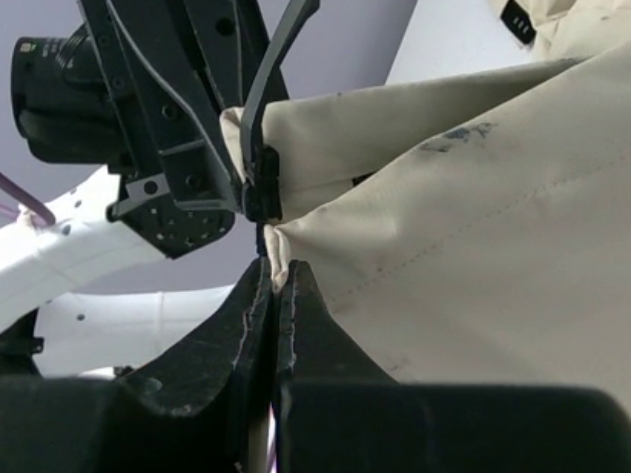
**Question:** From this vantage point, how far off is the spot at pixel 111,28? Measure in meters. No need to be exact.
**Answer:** 0.23 m

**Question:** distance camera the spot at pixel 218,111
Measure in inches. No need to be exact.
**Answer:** 8 in

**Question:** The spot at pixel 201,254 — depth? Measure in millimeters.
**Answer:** 862 mm

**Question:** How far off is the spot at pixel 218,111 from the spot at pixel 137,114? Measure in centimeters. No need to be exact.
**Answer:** 6 cm

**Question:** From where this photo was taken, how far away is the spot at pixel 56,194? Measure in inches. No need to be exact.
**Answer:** 29 in

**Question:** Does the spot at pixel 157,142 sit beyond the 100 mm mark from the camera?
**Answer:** yes

